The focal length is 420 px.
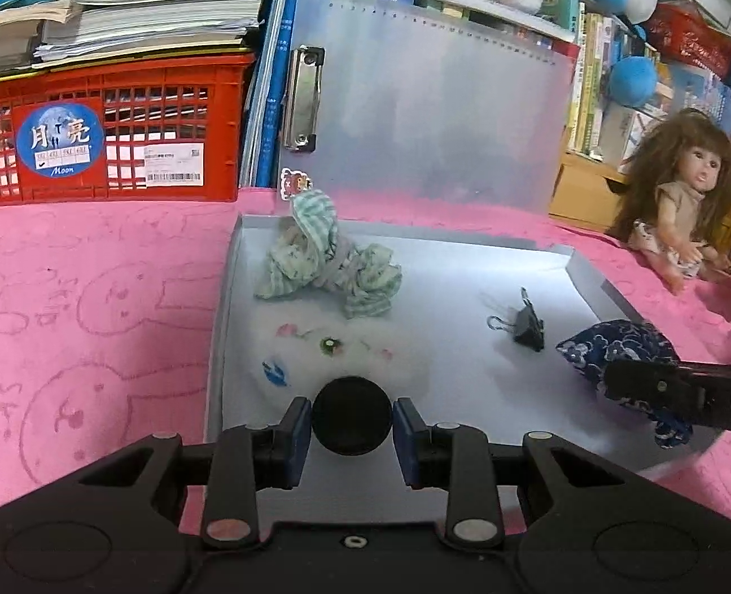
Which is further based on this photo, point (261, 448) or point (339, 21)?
point (339, 21)

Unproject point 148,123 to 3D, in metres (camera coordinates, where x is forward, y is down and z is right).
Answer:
(0.332, -0.163, -0.202)

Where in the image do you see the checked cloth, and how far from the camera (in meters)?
[325,256], 0.257 meters

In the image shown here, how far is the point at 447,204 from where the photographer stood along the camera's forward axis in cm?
45.0

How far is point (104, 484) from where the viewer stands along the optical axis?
69 mm

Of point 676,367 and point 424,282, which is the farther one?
point 424,282

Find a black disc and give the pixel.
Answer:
(352, 423)

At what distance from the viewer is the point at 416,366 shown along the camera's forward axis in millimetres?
244

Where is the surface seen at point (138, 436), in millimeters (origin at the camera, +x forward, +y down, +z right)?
(170, 66, -107)

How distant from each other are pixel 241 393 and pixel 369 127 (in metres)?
0.295

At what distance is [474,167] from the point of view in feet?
1.459

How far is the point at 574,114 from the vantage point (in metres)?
0.510

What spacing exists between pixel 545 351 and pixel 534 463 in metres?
0.217

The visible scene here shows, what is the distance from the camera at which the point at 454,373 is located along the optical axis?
0.804 feet

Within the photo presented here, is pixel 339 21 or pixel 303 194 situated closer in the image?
pixel 303 194

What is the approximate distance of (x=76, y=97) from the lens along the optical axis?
29.6 centimetres

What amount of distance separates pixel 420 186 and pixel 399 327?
22.1 centimetres

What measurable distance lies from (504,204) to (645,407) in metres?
0.350

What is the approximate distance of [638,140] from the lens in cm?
47.9
